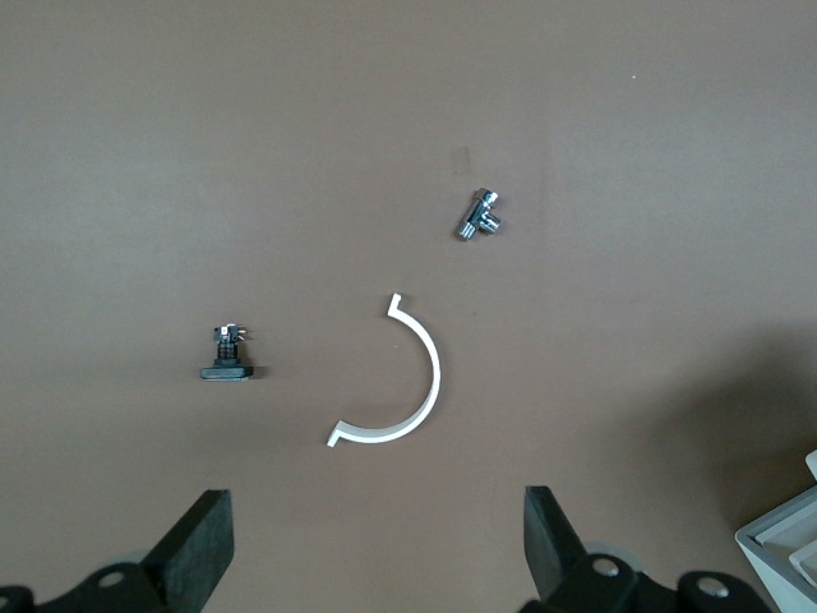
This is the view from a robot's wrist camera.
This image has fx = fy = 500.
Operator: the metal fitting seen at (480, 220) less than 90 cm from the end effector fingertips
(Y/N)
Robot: Y.
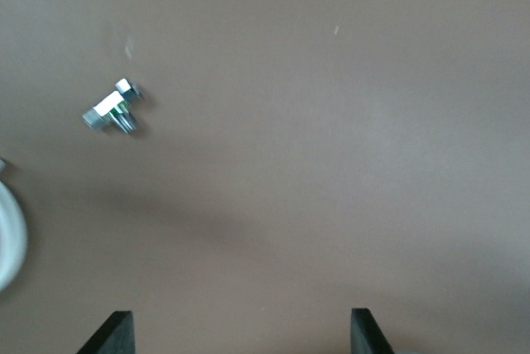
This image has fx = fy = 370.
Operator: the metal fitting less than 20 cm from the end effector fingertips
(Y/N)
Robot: N.
